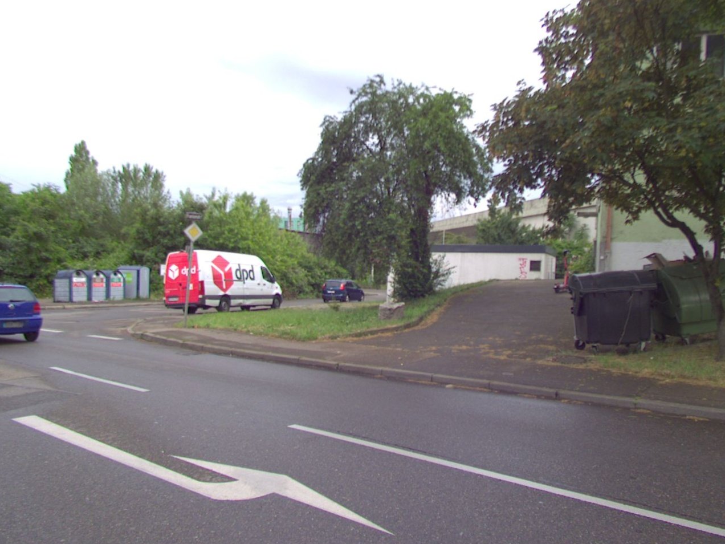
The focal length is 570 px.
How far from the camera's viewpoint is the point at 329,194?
18.1 metres

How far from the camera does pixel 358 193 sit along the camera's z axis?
16.3m

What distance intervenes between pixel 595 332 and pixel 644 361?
0.96m

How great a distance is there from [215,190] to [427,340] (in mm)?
38342

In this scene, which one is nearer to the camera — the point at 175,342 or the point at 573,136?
the point at 573,136

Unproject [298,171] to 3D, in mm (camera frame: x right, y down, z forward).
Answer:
(-2040, -3123, 18258)

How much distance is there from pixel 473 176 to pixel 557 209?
22.0 ft

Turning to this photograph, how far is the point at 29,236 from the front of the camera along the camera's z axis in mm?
34902

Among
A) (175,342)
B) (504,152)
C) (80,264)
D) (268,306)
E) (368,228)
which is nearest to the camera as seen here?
(504,152)

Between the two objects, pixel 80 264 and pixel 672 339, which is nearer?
pixel 672 339

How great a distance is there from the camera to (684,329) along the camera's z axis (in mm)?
9891

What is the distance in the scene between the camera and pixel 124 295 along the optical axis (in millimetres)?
32044

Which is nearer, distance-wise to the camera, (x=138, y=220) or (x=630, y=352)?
(x=630, y=352)

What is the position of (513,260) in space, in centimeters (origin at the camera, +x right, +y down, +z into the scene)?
(859, -64, 3237)

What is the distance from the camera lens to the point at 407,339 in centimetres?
1276

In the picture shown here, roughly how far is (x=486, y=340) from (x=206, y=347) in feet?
19.9

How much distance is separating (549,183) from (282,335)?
708 cm

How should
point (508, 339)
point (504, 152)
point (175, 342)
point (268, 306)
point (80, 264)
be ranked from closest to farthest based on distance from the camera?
1. point (504, 152)
2. point (508, 339)
3. point (175, 342)
4. point (268, 306)
5. point (80, 264)

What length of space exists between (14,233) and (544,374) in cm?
4094

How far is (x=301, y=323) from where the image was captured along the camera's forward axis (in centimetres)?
1503

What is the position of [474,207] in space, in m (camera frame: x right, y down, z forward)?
(3.87, -2.18, 19.64)

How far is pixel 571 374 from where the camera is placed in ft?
28.5

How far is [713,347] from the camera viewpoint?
982cm
